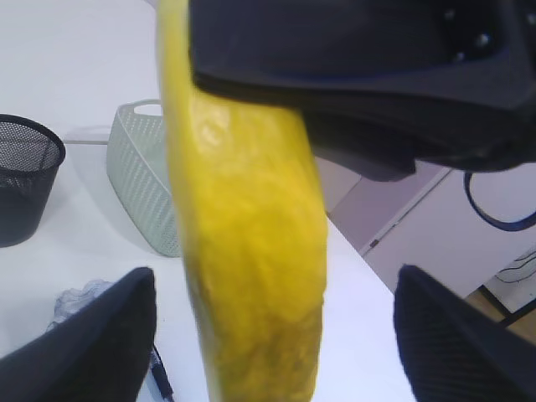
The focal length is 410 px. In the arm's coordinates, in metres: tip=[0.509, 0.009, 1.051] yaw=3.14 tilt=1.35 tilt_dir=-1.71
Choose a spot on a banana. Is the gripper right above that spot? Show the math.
Banana: at (252, 252)
Spot straight below the gripper: (276, 295)
Offset right in the image ≈ -0.021 m
Offset up in the image ≈ -0.014 m, ignoring height (the point only appears above the landing spot because of the viewpoint)
Image right, in the arm's axes = (cos(yaw), sin(yaw)) = (cos(3.14), sin(3.14)) = (-1.000, 0.002)
Image up, in the arm's axes = (-sin(yaw), cos(yaw)) = (-0.002, -1.000)
Move = offset right · image right + offset up · image up = -0.021 · (-1.000, 0.002) + (-0.014) · (-0.002, -1.000) = (0.021, 0.014) m
New position = tip + move = (0.509, 0.009) + (0.021, 0.014) = (0.530, 0.023) m
Length of the move = √(0.021² + 0.014²) = 0.025 m
Lined up (within 0.02 m)? 0.025 ≥ 0.02, so no
